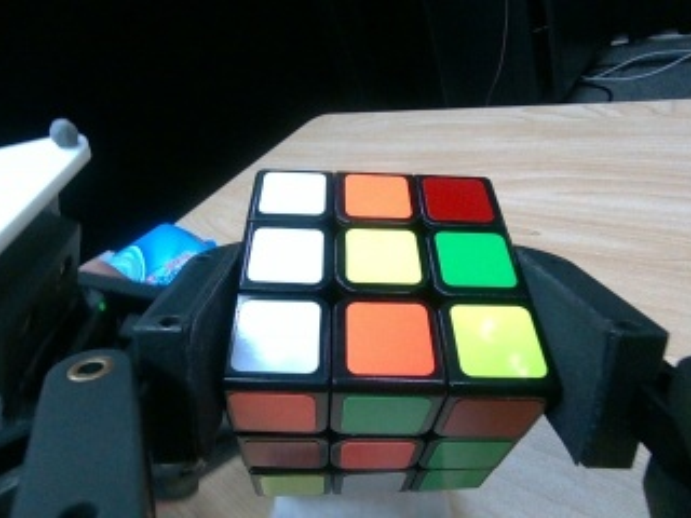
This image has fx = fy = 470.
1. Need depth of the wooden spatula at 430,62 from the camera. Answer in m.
I don't see any wooden spatula in this image.
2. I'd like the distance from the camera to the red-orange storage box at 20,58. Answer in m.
I can't tell, because I don't see any red-orange storage box.
3. Locate the cube with one point.
378,324
4. Could you figure out which of the spot at 450,326 and the spot at 353,143 is farther away?
The spot at 353,143.
